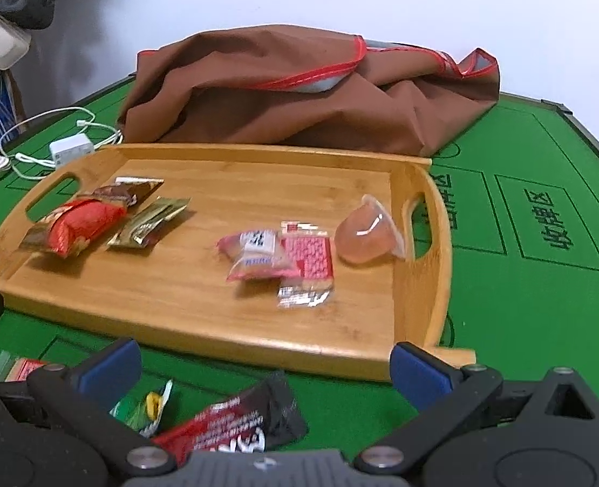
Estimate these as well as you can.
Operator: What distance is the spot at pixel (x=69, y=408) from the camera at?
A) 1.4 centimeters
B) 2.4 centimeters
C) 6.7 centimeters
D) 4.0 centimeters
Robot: C
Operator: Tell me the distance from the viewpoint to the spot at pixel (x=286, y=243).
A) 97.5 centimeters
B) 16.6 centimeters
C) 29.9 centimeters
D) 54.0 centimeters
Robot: C
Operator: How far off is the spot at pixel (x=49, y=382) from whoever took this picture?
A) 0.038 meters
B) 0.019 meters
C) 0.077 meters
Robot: C
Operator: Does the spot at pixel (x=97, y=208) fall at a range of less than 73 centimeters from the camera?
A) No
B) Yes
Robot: B
